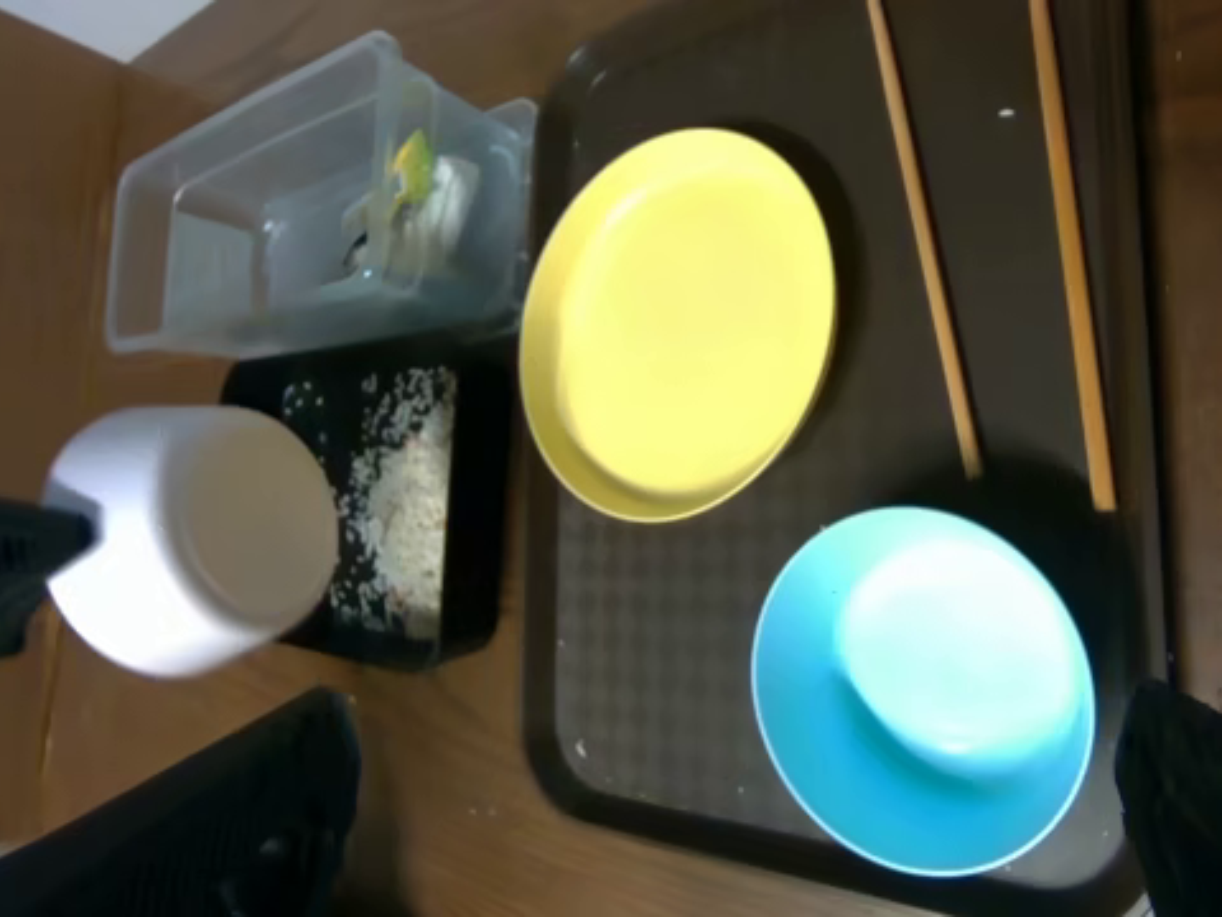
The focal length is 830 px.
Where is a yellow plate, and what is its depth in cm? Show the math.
Pixel: (681, 306)
Edges: (677, 133), (677, 518)
Size in the image = 518 − 133 = 385 px
Real size ≈ 18.2 cm
Distance = focal length × real size ÷ size in the image = 830 × 18.2 ÷ 385 = 39.2 cm
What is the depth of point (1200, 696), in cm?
26.8
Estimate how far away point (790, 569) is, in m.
0.302
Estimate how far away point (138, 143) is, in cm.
83.0
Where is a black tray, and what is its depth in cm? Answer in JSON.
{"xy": [653, 765], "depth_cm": 38.8}
